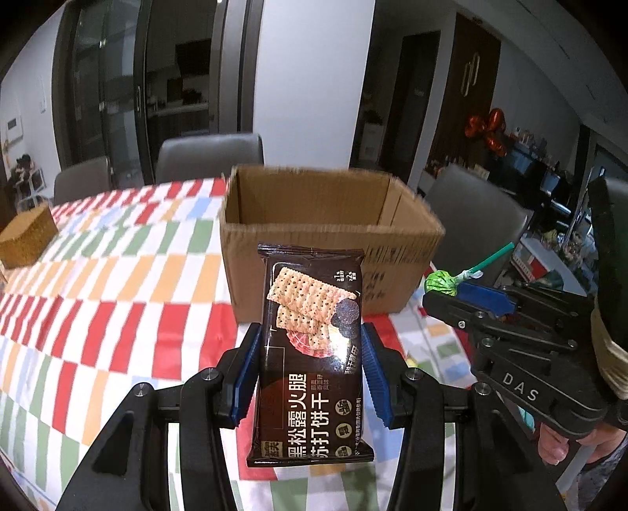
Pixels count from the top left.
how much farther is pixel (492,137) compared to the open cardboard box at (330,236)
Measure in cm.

Compared with the open cardboard box at (330,236), pixel (492,137) is farther from the lens by 144.6 centimetres.

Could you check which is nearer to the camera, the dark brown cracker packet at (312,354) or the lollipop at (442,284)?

Of the lollipop at (442,284) and the dark brown cracker packet at (312,354), the one nearer the lens is the dark brown cracker packet.

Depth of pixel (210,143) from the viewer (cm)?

Relative to the camera, pixel (210,143) sits at a depth of 65.6 centimetres.

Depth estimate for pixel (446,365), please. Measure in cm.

The distance between the lens and pixel (446,365) is 27.0 centimetres.

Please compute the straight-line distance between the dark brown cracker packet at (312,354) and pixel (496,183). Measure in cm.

The actual distance between the dark brown cracker packet at (312,354) and pixel (496,183) is close to 317.9 centimetres.

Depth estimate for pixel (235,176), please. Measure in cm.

Pixel (235,176) lies at roughly 27.7 centimetres from the camera.

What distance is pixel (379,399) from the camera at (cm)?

Pixel (379,399) sits 7.6 centimetres from the camera.

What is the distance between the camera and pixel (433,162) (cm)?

The camera's distance to pixel (433,162) comes out to 205.3 centimetres.

